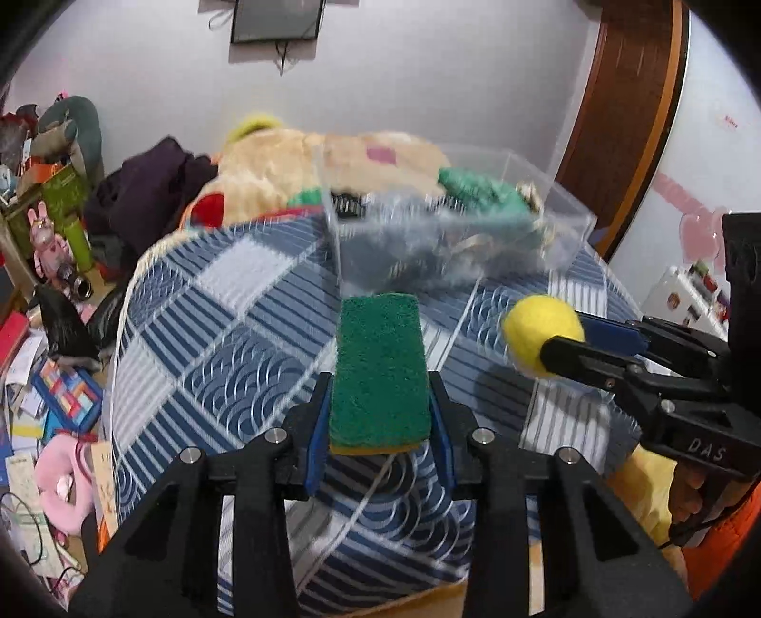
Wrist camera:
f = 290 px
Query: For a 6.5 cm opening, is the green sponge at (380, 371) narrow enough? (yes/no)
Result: Yes
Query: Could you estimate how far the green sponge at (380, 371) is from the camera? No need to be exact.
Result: 10 cm
